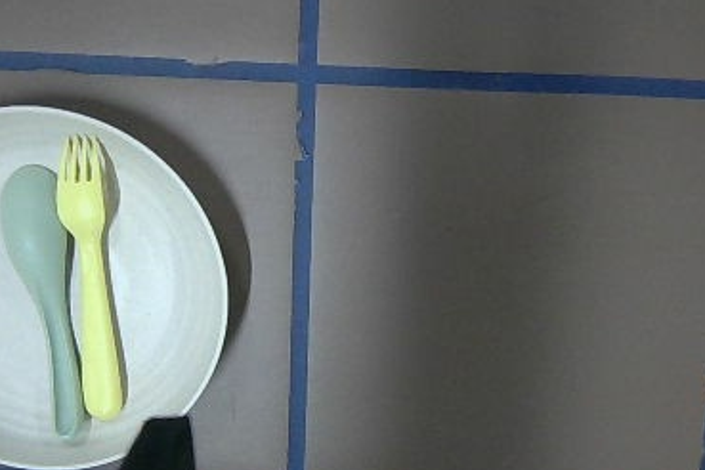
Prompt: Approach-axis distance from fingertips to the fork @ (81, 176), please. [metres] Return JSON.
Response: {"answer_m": 0.297}

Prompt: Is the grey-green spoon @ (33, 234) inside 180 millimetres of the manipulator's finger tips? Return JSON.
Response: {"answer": false}

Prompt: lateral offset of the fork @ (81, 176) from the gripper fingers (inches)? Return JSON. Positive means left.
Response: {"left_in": 7.0}

